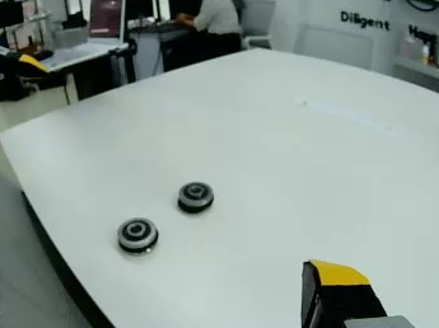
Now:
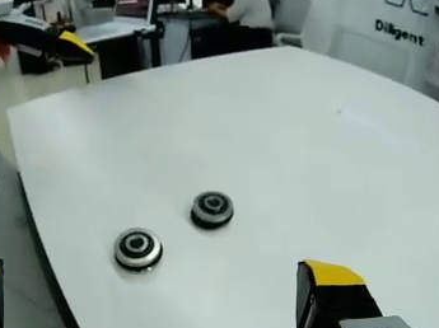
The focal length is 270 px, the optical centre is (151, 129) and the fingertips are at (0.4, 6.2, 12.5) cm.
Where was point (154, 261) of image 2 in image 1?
[152, 243]
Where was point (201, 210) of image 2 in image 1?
[186, 197]
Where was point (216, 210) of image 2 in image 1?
[199, 196]
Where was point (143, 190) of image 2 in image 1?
[134, 187]
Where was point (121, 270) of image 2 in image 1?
[125, 253]
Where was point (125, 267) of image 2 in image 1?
[128, 250]
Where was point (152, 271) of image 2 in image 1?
[150, 252]
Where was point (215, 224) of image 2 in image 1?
[199, 208]
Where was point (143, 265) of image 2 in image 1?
[143, 246]
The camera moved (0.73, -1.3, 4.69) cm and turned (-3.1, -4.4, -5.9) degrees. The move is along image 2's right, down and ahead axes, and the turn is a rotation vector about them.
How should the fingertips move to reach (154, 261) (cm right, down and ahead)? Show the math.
Match in image 1: (152, 243)
Lens distortion: too large to triangulate
Depth by eye ≈ 21.4 cm
Right of the camera ≈ 0.3 cm
Down from the camera ≈ 11.5 cm
Offset = (right, down, depth) - fingertips = (0.3, 11.5, 21.4) - (0.4, 6.2, 12.5) = (-0.1, 5.3, 8.9) cm
Would closing now pinch that exact spot? no
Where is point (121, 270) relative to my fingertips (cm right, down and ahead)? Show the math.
Match in image 1: (125, 253)
Lens distortion: too large to triangulate
Depth by eye ≈ 22.0 cm
Right of the camera ≈ -2.7 cm
Down from the camera ≈ 12.7 cm
Offset = (right, down, depth) - fingertips = (-2.7, 12.7, 22.0) - (0.4, 6.2, 12.5) = (-3.1, 6.5, 9.5) cm
Would closing now pinch that exact spot? no
